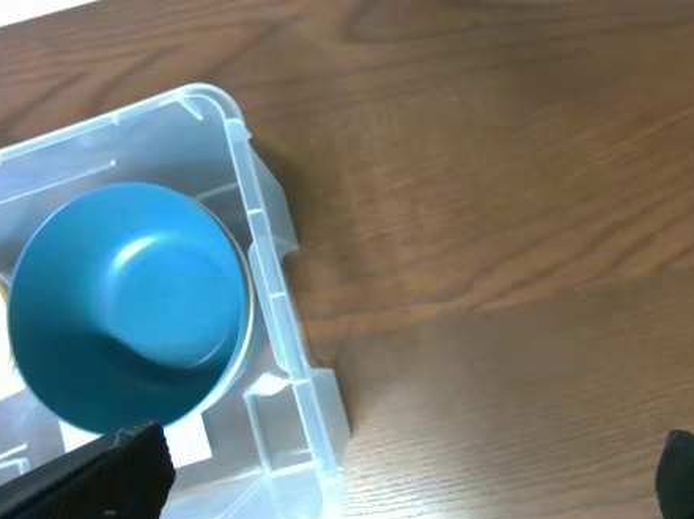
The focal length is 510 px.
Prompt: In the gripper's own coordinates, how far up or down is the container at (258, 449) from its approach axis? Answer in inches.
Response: 8.8in down

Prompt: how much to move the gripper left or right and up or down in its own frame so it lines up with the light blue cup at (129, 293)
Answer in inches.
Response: 8.5in to the left, 4.0in down

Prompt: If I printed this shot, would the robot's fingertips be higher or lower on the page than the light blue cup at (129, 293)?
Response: lower

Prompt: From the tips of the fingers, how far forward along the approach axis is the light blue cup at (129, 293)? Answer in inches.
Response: ~11.1in

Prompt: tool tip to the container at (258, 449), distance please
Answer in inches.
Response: ~13.9in

